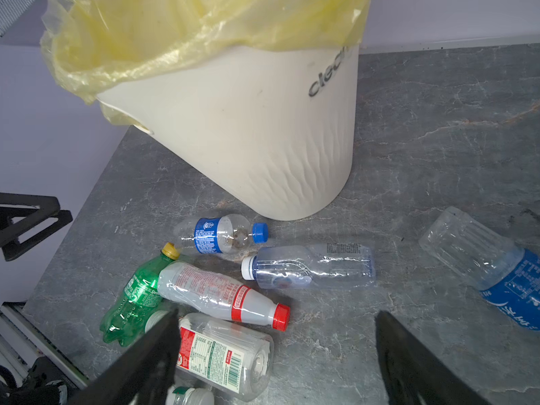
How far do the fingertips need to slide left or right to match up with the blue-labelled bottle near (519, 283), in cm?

23.4cm right, more or less.

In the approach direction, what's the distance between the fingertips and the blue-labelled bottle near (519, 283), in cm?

9.4cm from the fingertips.

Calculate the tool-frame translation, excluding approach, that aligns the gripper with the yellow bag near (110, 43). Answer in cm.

You'd move 16.4cm left and 11.3cm up.

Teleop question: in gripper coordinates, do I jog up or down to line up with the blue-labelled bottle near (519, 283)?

Shift down.

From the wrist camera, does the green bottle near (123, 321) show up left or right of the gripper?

Left, as far as I can tell.

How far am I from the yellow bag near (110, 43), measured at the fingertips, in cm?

About 28.8cm from the yellow bag near (110, 43).

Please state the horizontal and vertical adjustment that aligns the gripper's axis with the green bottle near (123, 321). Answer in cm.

It's 24.0cm left and 24.1cm down.

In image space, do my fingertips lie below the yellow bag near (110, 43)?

Yes.

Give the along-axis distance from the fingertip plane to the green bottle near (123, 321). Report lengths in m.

I'd say 0.177m.

